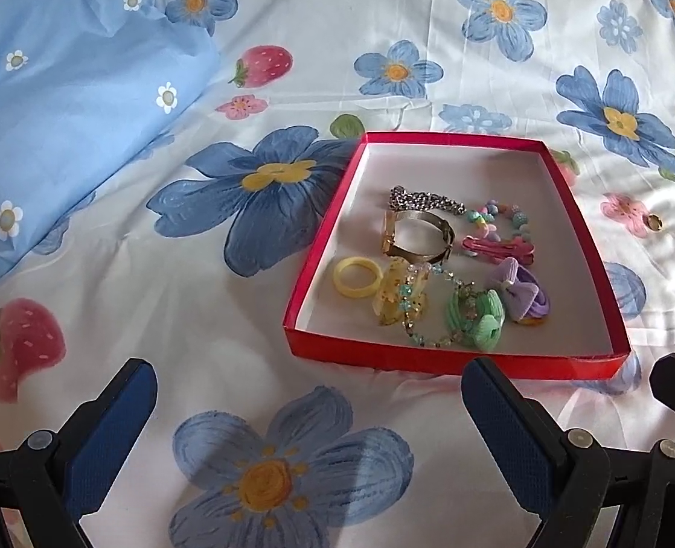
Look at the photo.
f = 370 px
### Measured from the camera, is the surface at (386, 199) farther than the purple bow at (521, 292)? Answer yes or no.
Yes

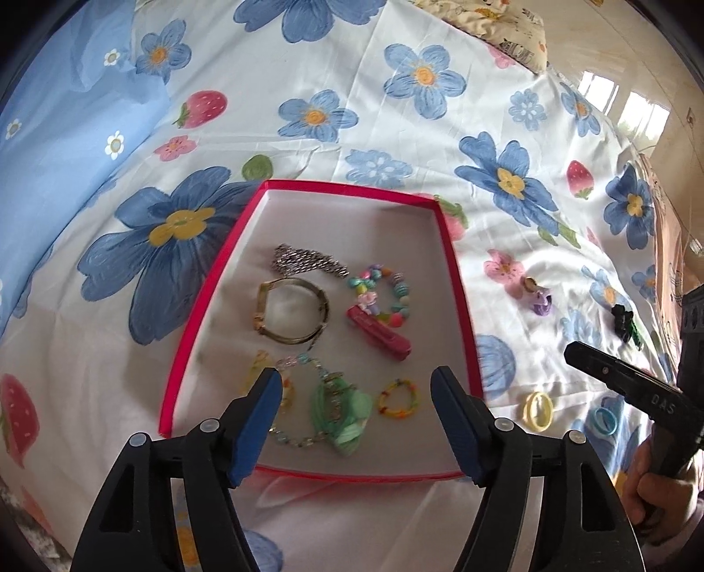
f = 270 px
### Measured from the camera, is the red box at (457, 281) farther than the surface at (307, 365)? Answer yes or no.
Yes

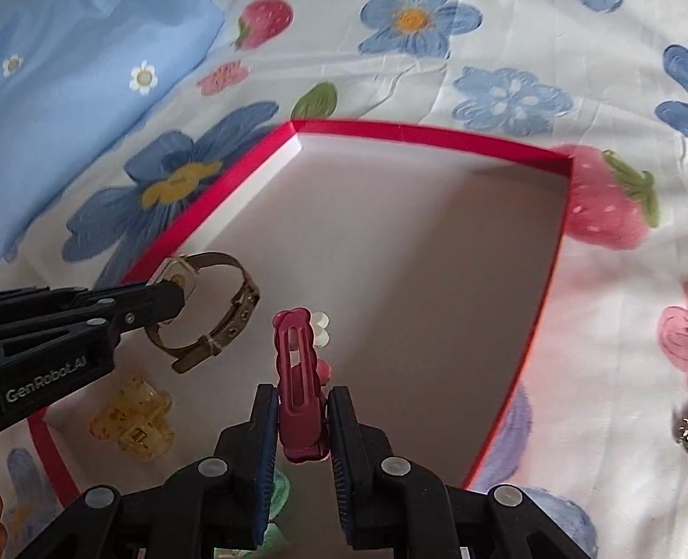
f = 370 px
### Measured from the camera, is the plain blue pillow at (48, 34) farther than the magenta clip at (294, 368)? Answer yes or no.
Yes

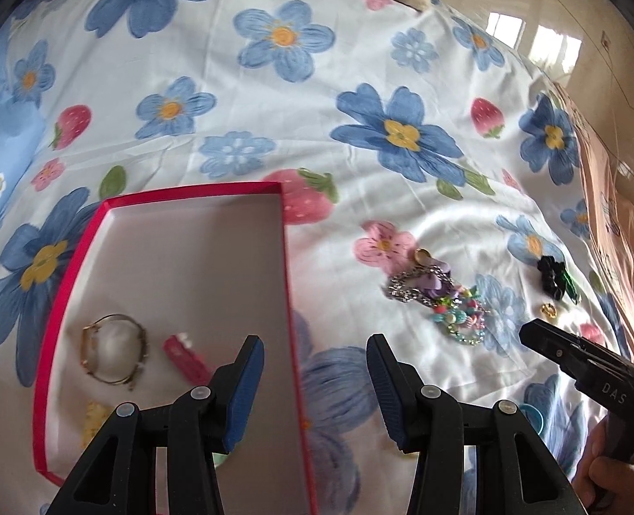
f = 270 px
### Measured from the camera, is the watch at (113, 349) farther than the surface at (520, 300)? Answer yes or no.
No

